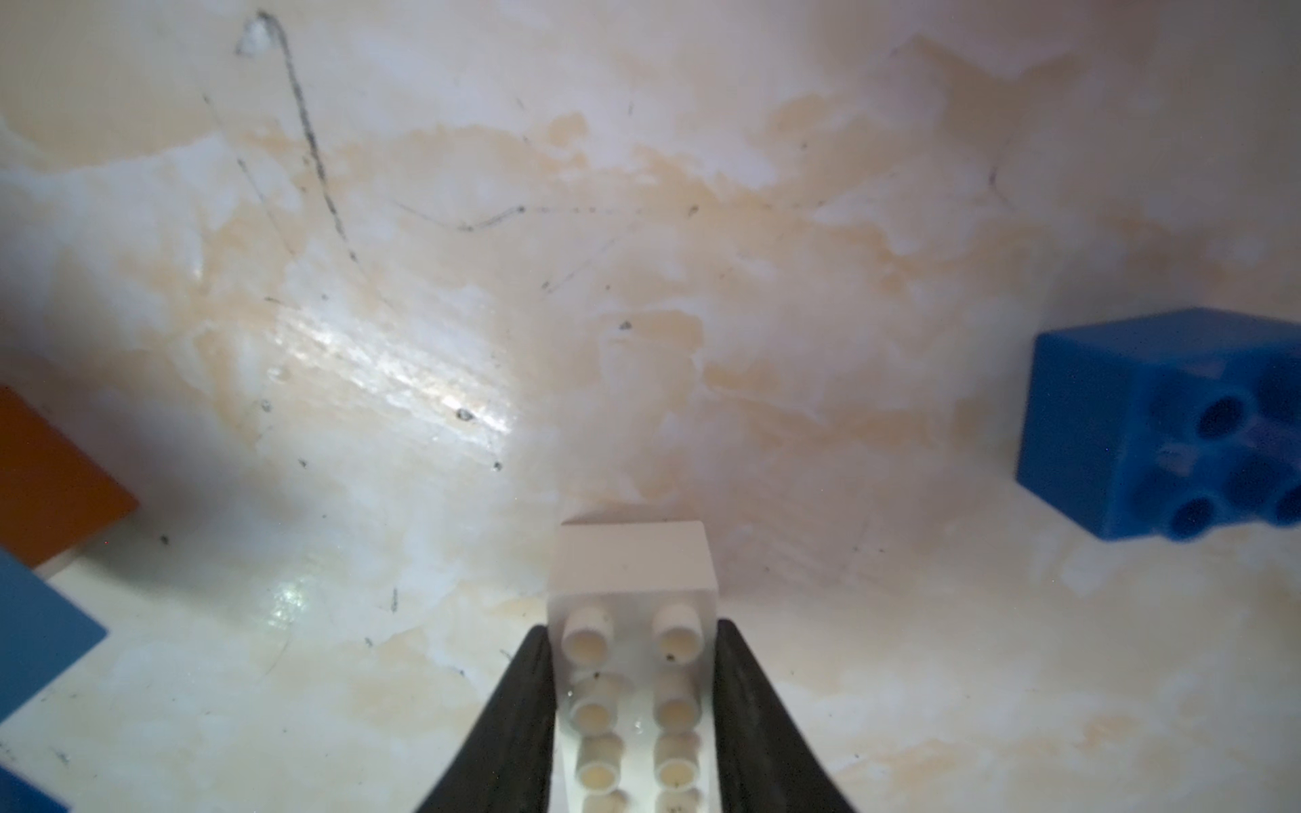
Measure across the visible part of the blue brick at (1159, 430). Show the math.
Physical size ≈ 3.6 cm
Edges: (1159, 314), (1159, 533)
Size in the image = 533 − 314 = 219 px
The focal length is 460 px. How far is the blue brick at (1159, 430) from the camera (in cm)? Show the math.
Depth = focal length × physical size ÷ size in the image = 460 × 3.6 ÷ 219 = 7.6 cm
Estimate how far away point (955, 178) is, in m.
0.08
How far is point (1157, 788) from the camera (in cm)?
13.0
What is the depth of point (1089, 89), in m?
0.08
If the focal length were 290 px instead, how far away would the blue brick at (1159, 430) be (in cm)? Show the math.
Depth = focal length × physical size ÷ size in the image = 290 × 3.6 ÷ 219 = 4.8 cm
